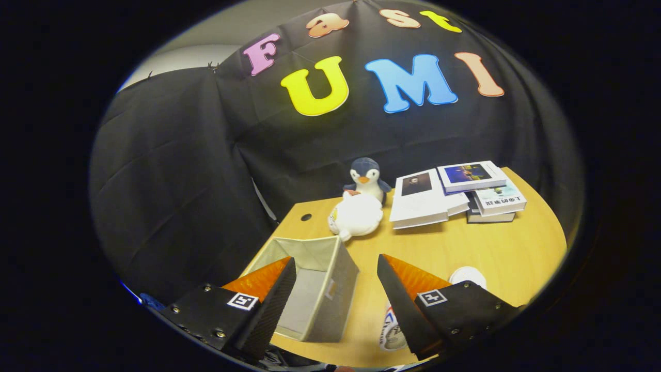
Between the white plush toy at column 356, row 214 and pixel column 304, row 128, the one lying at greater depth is pixel column 304, row 128.
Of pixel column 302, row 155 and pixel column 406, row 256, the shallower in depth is pixel column 406, row 256.
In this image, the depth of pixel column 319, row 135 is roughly 791 millimetres.
